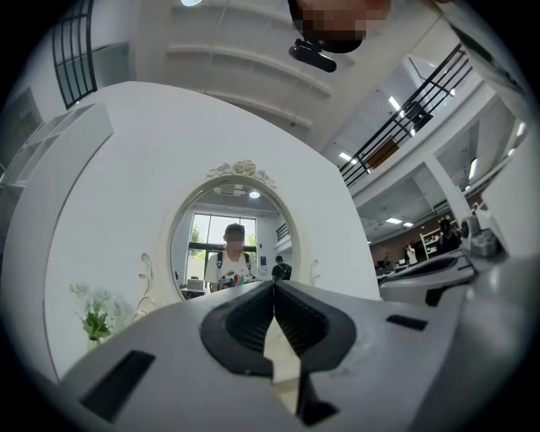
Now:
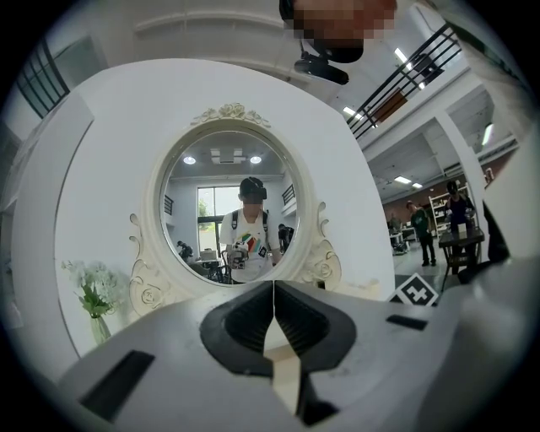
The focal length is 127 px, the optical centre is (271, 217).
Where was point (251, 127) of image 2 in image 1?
[259, 185]
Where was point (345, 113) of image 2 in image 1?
[341, 159]
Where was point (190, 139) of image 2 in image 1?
[203, 188]
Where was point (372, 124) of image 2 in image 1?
[365, 170]
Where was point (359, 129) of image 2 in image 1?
[353, 174]
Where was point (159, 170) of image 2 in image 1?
[174, 215]
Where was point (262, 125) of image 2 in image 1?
[269, 185]
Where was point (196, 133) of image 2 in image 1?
[210, 184]
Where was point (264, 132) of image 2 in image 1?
[269, 191]
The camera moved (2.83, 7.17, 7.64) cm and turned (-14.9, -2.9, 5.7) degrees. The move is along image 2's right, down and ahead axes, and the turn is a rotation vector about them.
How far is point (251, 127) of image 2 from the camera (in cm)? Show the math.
Match in image 1: (259, 185)
Lens distortion: too large to triangulate
Estimated depth ~ 43.9 cm
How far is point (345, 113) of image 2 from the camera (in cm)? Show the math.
Match in image 1: (341, 159)
Lens distortion: too large to triangulate
Estimated depth ~ 340.0 cm
